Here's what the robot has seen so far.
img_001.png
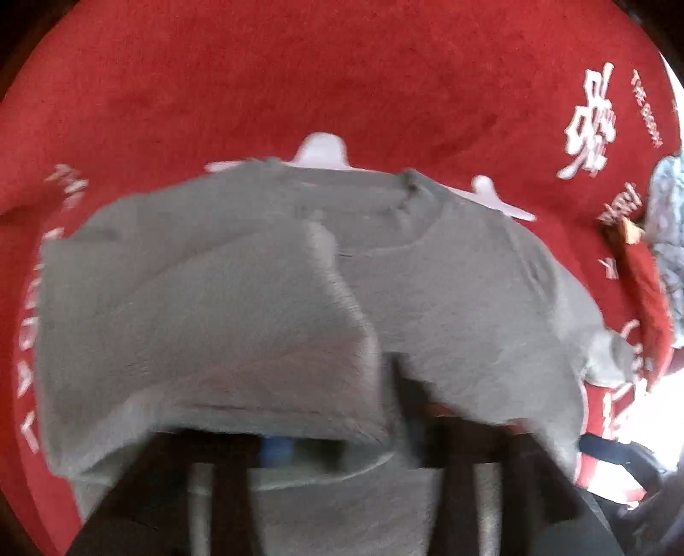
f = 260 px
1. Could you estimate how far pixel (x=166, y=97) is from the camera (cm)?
Roughly 12 centimeters.
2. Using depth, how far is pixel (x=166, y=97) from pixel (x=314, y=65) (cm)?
Close to 11 centimeters.
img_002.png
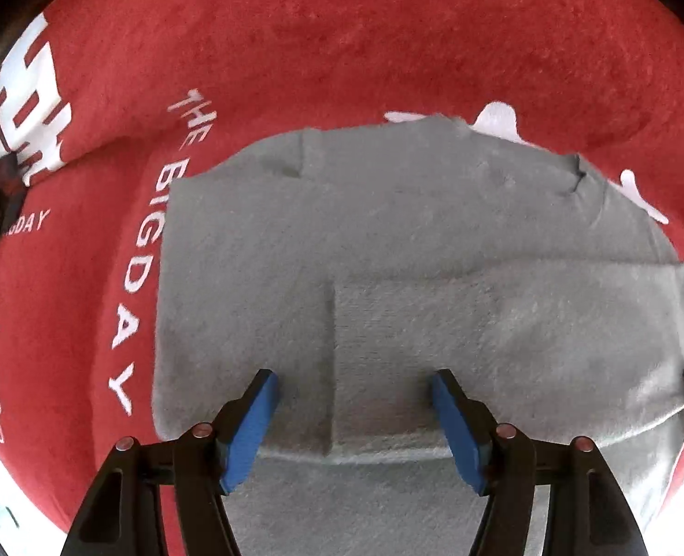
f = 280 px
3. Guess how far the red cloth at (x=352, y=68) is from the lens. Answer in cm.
It's about 16 centimeters away.
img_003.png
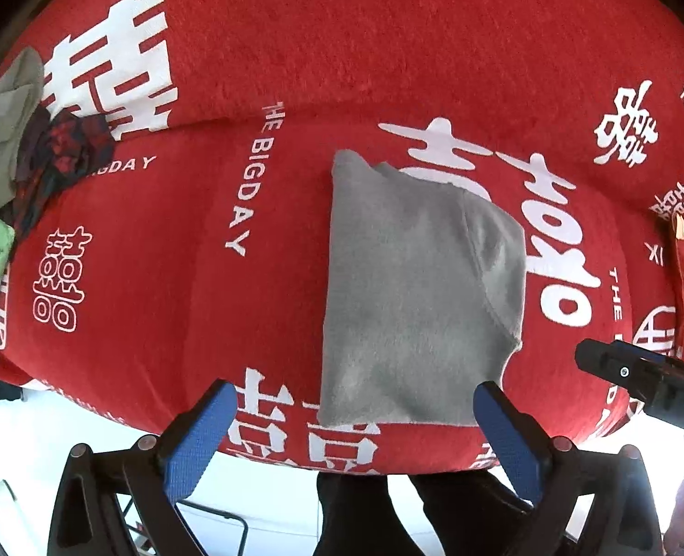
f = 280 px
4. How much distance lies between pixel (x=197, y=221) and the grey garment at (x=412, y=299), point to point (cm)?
It comes to 30 centimeters.
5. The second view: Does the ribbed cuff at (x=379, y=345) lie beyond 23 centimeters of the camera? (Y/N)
N
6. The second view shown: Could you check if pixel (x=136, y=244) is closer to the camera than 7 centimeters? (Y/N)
N
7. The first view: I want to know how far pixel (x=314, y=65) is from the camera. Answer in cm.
The depth is 14 centimeters.
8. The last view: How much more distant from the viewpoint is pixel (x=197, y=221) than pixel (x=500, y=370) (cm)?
Roughly 9 centimeters farther from the camera.
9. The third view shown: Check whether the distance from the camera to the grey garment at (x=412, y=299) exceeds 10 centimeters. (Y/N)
Y
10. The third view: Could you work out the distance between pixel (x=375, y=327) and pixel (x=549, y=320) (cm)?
That's roughly 25 centimeters.
